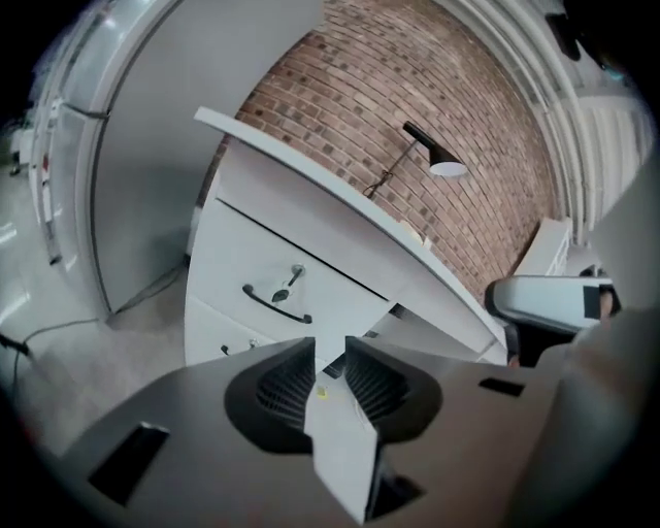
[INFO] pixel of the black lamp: x=433, y=156
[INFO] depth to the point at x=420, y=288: 0.229 metres
